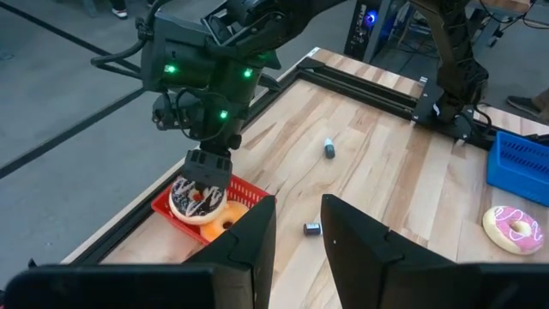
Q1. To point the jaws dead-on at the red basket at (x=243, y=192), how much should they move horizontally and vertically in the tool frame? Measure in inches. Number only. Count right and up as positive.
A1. -2.5, -5.8

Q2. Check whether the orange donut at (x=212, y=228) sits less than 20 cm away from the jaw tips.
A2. no

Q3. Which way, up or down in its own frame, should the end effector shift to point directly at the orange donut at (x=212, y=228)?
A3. down

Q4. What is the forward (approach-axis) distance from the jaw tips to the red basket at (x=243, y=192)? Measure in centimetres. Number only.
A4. 30.0

